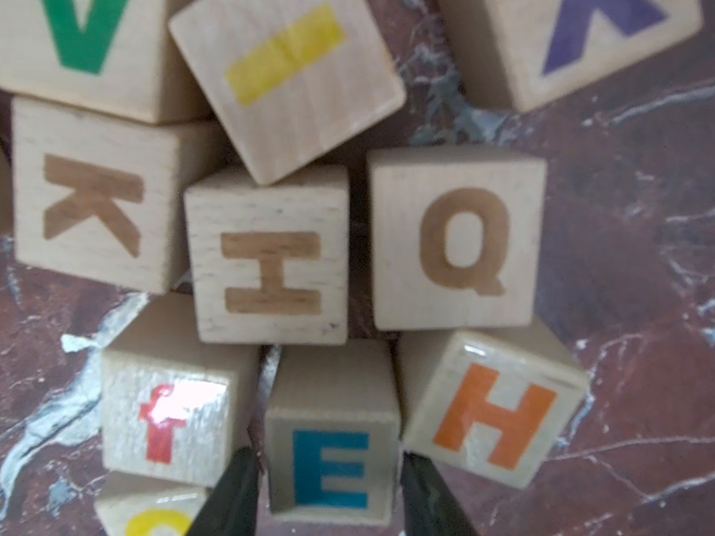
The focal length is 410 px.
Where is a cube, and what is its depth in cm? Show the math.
Pixel: (279, 38)
Endpoints: (208, 98), (368, 6)
Apparent size = sqrt((368 - 208)**2 + (98 - 6)**2) = 185 px
Actual size ~ 2.9 cm
Depth = focal length * actual size / apparent size = 410 * 2.9 / 185 = 6.4 cm
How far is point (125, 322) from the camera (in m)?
0.12
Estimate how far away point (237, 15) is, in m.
0.07
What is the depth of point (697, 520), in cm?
12.6
